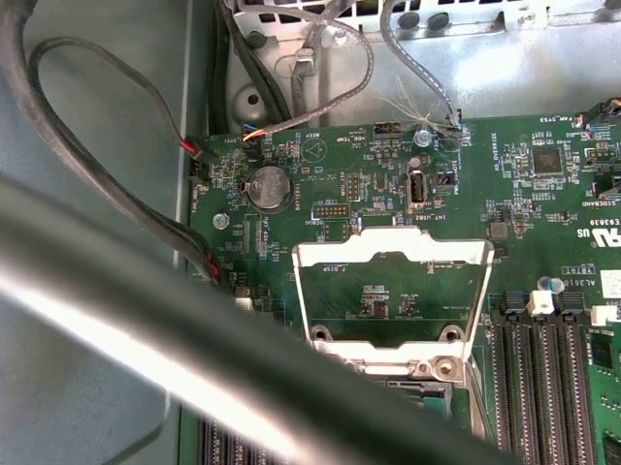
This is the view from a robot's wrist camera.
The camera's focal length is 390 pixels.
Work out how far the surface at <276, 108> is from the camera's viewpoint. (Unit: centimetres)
19.7 centimetres
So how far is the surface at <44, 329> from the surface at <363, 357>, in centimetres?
10.9 centimetres
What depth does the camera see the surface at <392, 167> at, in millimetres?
174 millimetres
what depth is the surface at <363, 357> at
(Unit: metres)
0.154 metres
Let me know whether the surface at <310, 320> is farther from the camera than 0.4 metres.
nope
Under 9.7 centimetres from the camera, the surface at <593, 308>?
nope
